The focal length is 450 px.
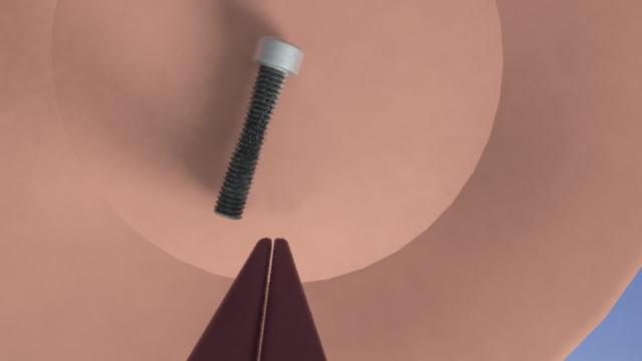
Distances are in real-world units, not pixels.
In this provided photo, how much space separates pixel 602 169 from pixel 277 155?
0.087 m

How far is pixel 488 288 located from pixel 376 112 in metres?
0.057

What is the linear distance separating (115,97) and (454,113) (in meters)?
0.093

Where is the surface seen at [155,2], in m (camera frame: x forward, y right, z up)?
(0.118, -0.044, 0.047)

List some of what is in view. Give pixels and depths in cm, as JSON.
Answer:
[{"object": "bolt", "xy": [266, 90], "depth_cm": 11.2}, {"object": "plate", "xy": [366, 170], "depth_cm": 12.5}]

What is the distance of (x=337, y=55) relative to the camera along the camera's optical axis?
0.400ft

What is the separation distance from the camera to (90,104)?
0.120 meters

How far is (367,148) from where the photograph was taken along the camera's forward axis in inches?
4.91

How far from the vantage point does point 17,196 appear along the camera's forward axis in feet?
0.378

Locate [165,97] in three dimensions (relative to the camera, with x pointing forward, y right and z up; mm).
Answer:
(121, -42, 22)

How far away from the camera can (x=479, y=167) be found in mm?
126

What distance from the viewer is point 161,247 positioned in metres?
0.124

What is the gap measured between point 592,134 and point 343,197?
68 mm

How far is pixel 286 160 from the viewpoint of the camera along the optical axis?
124 mm

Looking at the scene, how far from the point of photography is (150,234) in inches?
4.87
